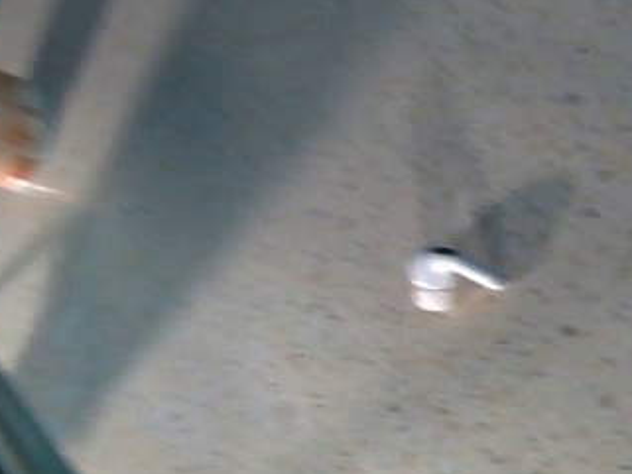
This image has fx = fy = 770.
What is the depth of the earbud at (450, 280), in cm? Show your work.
Actual span ~ 3.1 cm
Endpoints: (410, 280), (505, 280)
Apparent span = 505 - 410 = 95 px
Distance = focal length * actual span / apparent span = 770 * 3.1 / 95 = 25.1 cm
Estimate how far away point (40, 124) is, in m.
0.494
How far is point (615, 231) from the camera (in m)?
0.229
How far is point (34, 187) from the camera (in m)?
0.504
